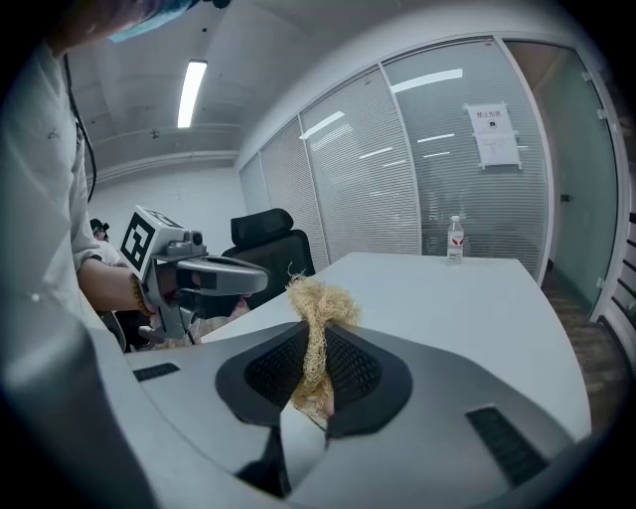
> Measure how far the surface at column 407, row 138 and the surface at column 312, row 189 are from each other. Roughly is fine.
They're about 1.1 m apart.
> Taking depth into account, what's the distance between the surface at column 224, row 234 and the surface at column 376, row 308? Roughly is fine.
Around 3.0 m.
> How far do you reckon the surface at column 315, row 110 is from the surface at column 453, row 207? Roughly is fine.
roughly 1.6 m
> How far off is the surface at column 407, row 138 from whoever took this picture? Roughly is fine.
0.9 m or so.
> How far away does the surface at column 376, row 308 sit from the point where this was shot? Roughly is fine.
The camera is 0.4 m from the surface at column 376, row 308.
